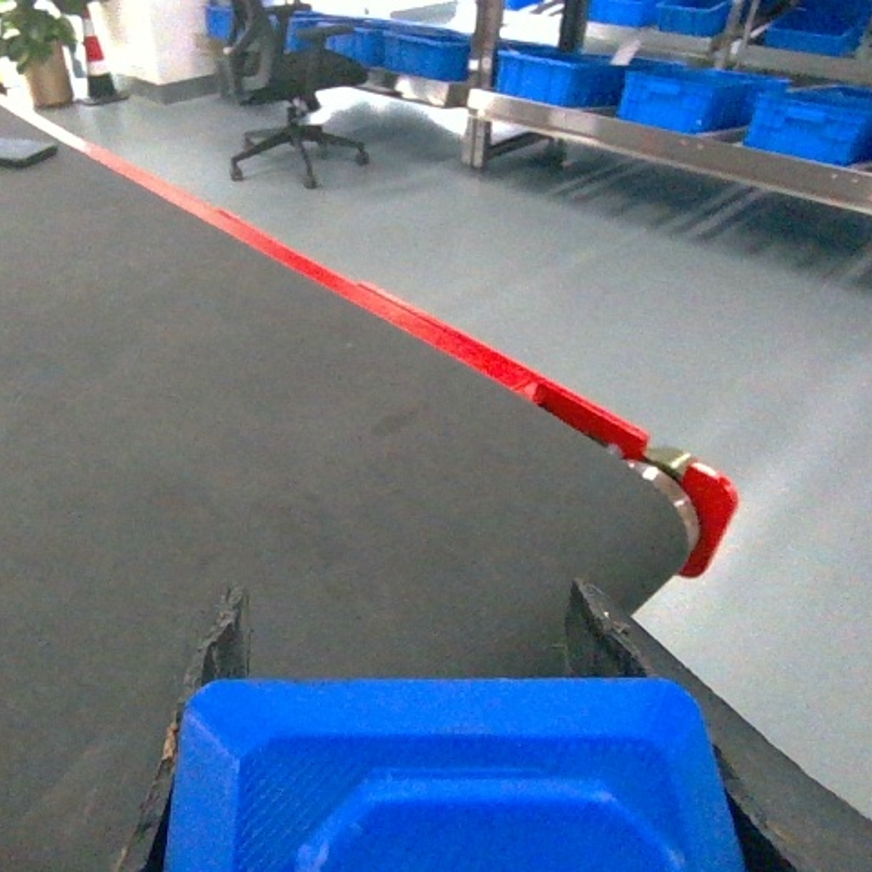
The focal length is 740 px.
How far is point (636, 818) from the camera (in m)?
0.066
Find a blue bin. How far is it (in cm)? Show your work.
Position in the image: (329, 776)
Edges: (177, 775), (718, 775)
Span in pixels = 718 - 177 = 541 px
Physical span: about 4.7 cm
Depth = focal length * physical span / span in pixels = 740 * 4.7 / 541 = 6.4 cm
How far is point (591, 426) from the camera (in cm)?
57.5
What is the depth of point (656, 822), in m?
0.067
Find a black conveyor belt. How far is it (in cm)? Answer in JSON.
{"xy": [111, 418], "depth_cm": 57.7}
